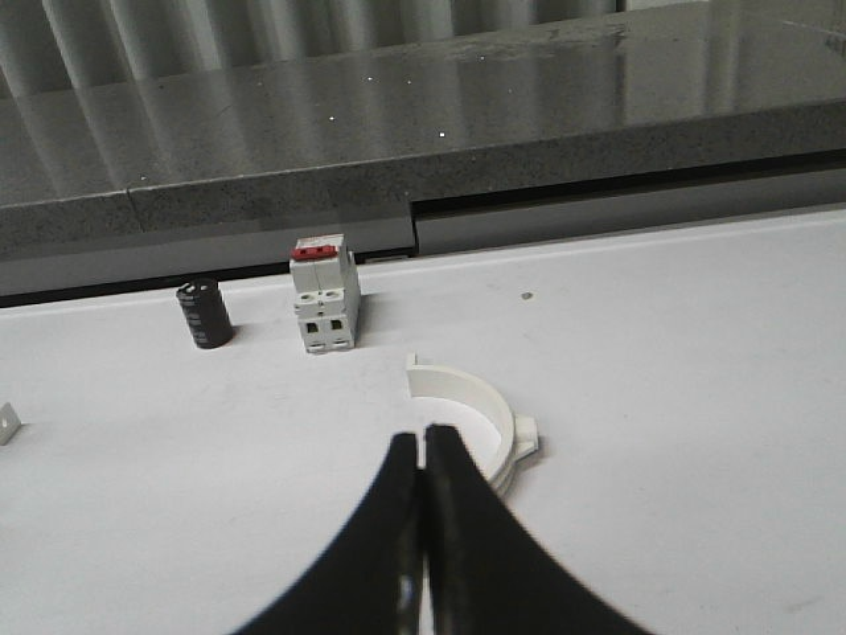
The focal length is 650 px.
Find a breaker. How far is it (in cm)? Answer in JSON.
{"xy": [324, 271], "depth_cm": 45.4}
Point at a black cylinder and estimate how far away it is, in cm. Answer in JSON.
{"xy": [201, 300], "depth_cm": 47.8}
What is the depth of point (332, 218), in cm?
56.9
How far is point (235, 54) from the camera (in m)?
1.074
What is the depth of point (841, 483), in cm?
31.2
